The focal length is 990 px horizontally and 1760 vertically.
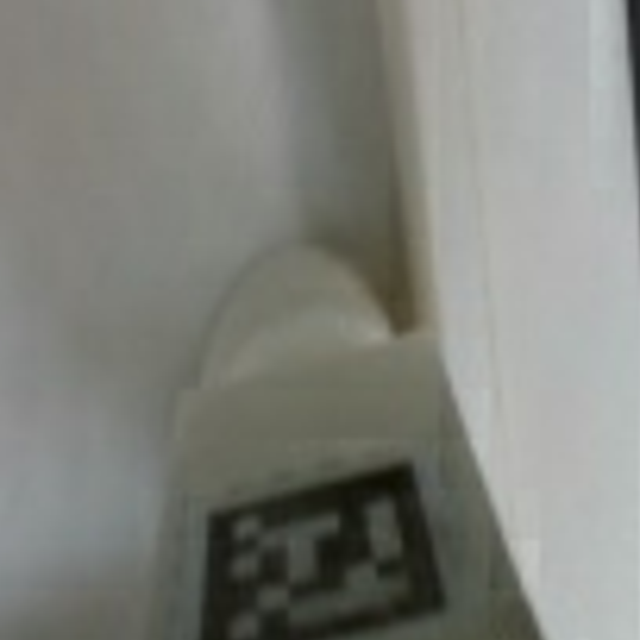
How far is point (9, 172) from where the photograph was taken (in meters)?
0.146

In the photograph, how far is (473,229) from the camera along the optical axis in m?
0.129

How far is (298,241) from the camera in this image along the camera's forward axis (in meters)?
0.152

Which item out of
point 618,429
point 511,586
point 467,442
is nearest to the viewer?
point 511,586

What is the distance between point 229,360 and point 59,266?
0.034 meters

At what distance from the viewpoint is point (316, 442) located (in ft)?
0.342

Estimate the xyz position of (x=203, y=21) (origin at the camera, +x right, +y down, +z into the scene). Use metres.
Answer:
(-0.017, -0.025, 0.147)

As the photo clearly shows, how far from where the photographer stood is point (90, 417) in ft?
0.499

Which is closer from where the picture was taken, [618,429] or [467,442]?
[467,442]

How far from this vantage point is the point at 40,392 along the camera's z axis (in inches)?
5.94

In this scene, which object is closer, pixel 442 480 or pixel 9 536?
pixel 442 480

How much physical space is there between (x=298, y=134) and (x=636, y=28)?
0.054m

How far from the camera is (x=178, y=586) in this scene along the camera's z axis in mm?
87

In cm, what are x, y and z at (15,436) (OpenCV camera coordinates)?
(-4.7, 1.0, 15.1)

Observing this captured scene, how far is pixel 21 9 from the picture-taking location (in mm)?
144

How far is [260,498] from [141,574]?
6.4 cm

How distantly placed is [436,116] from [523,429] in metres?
0.027

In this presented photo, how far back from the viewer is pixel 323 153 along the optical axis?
5.94 inches

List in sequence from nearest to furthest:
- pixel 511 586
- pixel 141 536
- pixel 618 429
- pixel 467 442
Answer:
pixel 511 586 → pixel 467 442 → pixel 618 429 → pixel 141 536

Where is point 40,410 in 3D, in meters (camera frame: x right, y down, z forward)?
(-0.043, 0.008, 0.151)

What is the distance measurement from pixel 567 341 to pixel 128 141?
2.58 inches

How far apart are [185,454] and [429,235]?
0.039m
